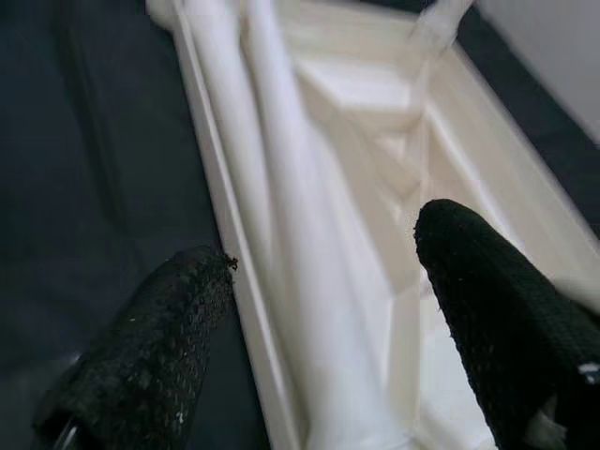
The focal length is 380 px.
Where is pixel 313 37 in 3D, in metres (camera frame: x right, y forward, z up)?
(0.009, 0.347, 0.169)

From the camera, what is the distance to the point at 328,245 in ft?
0.672

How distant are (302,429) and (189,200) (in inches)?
6.02

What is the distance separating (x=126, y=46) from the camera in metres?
0.296

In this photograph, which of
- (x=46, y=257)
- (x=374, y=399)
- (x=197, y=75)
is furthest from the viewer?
(x=197, y=75)

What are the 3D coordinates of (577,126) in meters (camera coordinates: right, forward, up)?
(0.341, 0.477, 0.122)

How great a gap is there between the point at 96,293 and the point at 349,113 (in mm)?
225

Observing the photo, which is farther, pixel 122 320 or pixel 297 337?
pixel 297 337

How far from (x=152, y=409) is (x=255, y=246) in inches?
6.24

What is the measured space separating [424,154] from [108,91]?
257 mm

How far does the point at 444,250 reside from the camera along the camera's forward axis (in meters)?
0.088

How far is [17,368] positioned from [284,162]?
0.560ft

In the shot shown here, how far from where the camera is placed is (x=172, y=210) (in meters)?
0.245

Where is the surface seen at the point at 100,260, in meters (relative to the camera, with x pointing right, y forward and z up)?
(-0.116, 0.217, -0.021)

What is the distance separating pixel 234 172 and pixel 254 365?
11.4 centimetres

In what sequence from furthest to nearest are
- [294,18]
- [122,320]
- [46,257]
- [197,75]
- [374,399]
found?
[294,18], [197,75], [46,257], [374,399], [122,320]

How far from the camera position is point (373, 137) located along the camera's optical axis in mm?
317

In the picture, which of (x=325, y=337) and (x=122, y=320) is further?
(x=325, y=337)

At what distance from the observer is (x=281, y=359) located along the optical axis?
0.638 ft

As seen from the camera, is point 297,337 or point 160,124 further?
point 160,124

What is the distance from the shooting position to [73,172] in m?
0.235

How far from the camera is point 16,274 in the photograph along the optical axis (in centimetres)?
19.9

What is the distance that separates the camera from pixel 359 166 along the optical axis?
293 millimetres
